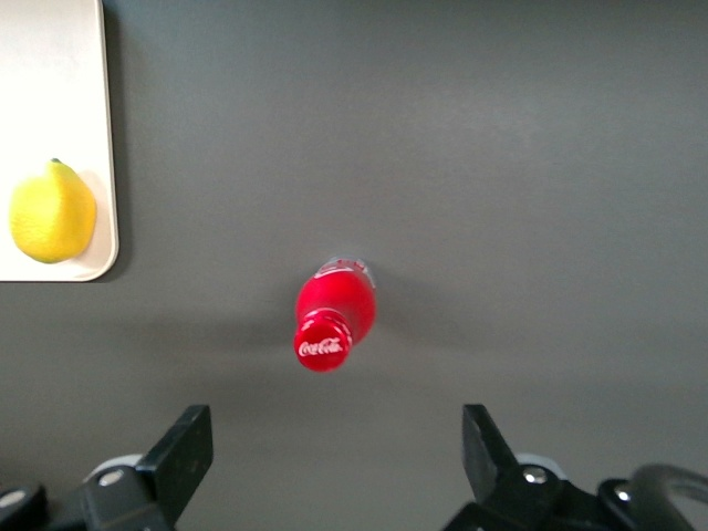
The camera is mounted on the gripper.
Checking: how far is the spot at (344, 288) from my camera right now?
Its depth is about 27.1 cm.
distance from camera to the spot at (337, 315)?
That's 22.8 cm.
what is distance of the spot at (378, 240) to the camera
Roughly 36.8 cm.
